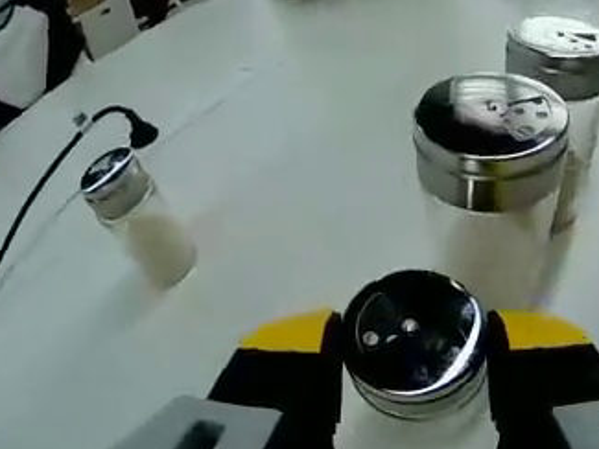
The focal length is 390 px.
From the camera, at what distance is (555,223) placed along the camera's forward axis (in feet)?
0.625

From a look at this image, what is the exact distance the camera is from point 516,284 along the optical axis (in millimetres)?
143

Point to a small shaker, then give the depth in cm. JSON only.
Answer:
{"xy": [133, 207], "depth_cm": 22.3}

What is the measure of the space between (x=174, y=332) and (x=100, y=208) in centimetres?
8.7

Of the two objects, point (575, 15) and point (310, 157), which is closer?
point (310, 157)

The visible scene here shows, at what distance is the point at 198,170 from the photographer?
353 mm

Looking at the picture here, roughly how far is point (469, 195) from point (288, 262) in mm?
159

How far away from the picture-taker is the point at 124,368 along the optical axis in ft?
0.746

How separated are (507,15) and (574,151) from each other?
1.365 feet

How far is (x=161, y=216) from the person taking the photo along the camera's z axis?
0.242 meters

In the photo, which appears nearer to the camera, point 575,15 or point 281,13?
point 575,15

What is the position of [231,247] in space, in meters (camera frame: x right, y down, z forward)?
(-0.049, 0.017, 0.276)

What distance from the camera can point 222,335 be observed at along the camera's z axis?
0.749 feet

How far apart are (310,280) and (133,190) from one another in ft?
0.391

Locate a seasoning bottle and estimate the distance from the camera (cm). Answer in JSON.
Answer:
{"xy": [413, 341], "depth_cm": 10.3}

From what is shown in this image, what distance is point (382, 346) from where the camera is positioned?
0.344 feet

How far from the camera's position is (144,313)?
25.4 cm

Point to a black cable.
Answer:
(4, 253)

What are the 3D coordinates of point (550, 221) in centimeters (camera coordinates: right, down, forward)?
(9.2, 0.2, 12.3)

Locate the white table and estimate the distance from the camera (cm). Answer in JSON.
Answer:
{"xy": [295, 129], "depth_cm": 35.6}

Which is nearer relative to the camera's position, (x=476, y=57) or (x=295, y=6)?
(x=476, y=57)
